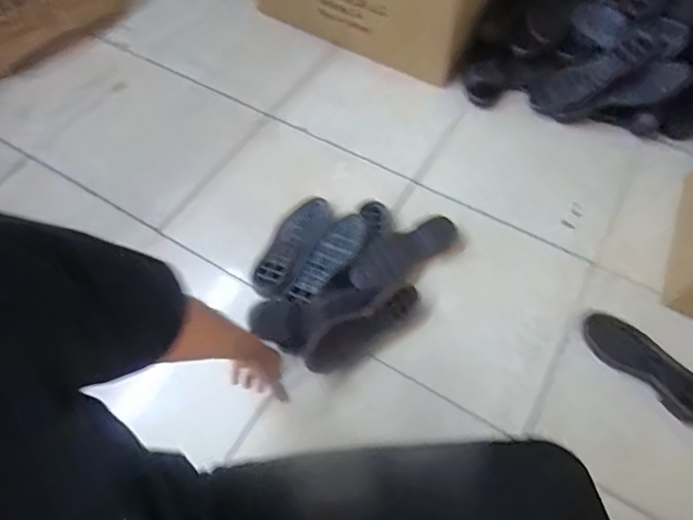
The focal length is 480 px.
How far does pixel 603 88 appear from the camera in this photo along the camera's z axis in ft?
3.66

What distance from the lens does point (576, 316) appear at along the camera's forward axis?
912 millimetres

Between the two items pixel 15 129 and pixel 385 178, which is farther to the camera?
pixel 15 129

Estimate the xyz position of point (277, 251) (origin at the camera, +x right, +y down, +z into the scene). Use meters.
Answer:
(-0.137, -0.016, 0.954)

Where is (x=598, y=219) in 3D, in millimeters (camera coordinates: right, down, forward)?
(534, -85, 1050)

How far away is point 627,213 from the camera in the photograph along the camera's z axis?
1.06 meters

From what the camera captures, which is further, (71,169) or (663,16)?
(71,169)

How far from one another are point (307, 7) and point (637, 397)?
1125mm

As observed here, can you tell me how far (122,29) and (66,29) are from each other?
145mm

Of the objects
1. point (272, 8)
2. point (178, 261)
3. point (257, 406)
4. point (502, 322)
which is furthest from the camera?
point (272, 8)

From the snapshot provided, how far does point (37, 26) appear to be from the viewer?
122.9cm

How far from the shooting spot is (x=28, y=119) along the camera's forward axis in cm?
127.9

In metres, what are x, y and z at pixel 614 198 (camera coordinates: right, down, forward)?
(0.583, -0.134, 1.079)

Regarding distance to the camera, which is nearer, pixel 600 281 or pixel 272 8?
pixel 600 281

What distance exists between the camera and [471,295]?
2.995ft

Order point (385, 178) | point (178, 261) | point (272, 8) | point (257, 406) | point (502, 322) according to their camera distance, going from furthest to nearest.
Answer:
point (272, 8), point (385, 178), point (178, 261), point (502, 322), point (257, 406)

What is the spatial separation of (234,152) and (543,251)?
71.1 cm

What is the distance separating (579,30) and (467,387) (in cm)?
84.6

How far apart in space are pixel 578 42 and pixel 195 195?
931 mm

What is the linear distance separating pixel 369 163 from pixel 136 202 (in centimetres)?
77.7

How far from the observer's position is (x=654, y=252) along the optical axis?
100.9 centimetres

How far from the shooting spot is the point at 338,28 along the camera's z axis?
4.042 feet

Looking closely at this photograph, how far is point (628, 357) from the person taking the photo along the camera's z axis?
870 mm
